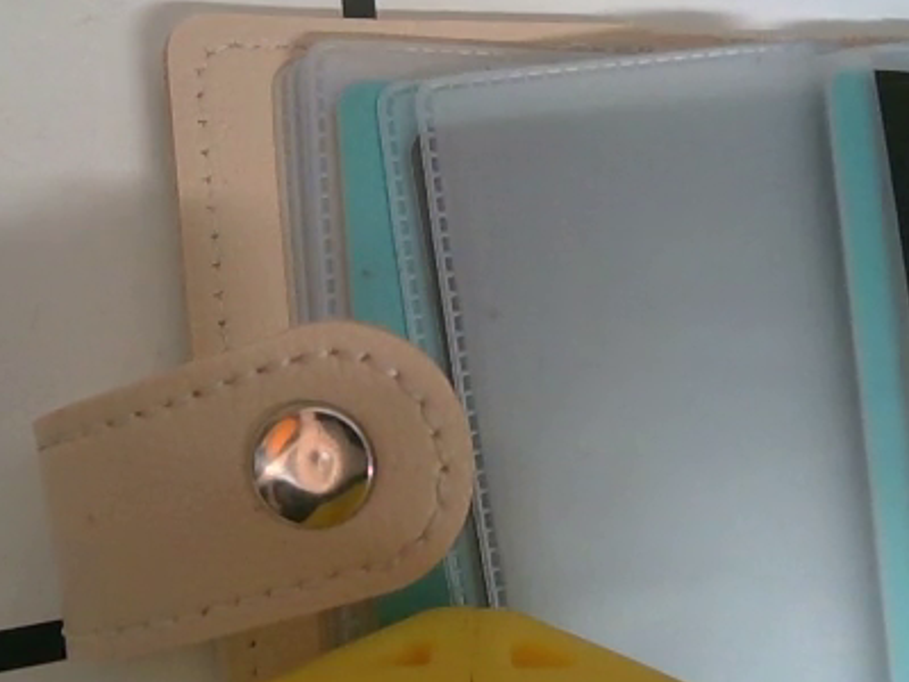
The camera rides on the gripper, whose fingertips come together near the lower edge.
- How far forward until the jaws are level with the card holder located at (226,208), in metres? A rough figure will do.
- 0.02 metres.
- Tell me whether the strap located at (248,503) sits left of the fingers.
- Yes.
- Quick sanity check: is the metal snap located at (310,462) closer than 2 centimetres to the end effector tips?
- No.
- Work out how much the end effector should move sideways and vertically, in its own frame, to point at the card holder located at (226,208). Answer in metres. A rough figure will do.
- It's 0.03 metres to the left and 0.04 metres up in the gripper's frame.
